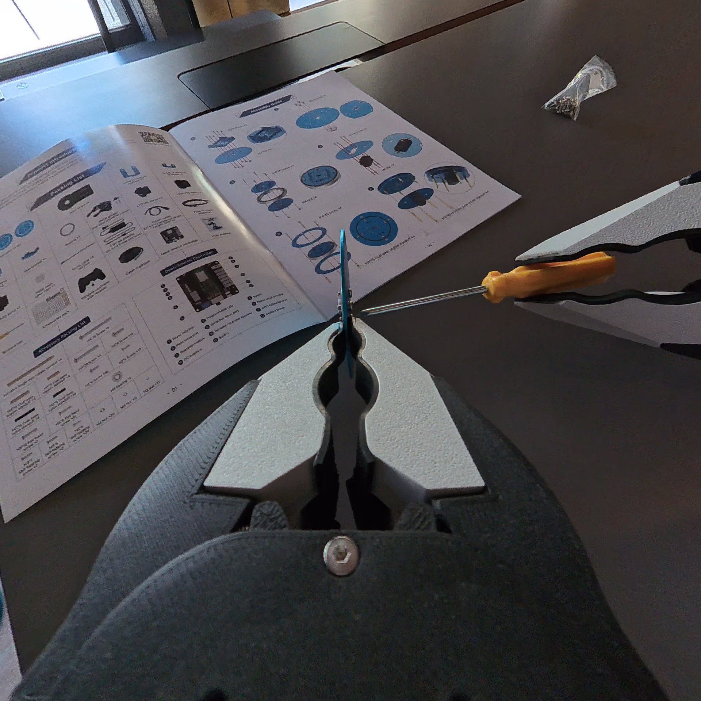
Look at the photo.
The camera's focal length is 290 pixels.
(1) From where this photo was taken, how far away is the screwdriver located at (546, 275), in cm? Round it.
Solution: About 16cm
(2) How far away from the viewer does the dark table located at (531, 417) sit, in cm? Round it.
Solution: About 18cm
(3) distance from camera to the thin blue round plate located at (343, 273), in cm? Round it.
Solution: About 13cm
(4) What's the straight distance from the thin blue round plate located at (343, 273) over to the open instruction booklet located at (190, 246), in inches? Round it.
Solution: About 6in
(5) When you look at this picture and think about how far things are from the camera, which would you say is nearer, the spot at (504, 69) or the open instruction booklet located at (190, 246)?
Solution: The open instruction booklet located at (190, 246)
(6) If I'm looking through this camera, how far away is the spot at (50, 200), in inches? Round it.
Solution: About 9in
